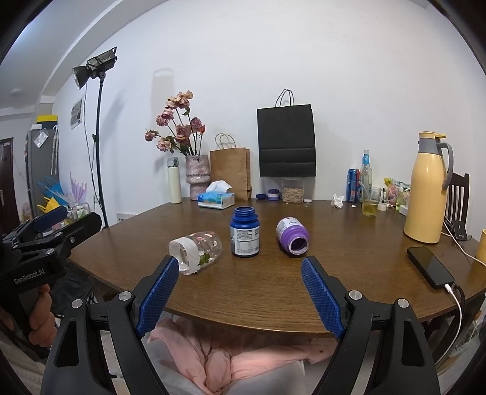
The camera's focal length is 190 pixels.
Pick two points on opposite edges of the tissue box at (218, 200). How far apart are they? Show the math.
Actual span ≈ 16.1 cm
Opposite edges: (198, 199), (234, 201)
Apparent span = √((234 - 198)² + (201 - 199)²) = 36 px
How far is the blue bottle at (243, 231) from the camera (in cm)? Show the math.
Actual span ≈ 5.8 cm
Opposite edges: (230, 231), (259, 231)
Apparent span = 259 - 230 = 29 px
Depth = focal length × actual span / apparent span = 190 × 5.8 / 29 = 38.0 cm
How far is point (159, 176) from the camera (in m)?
1.152
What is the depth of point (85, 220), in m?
0.118
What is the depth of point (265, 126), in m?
0.768
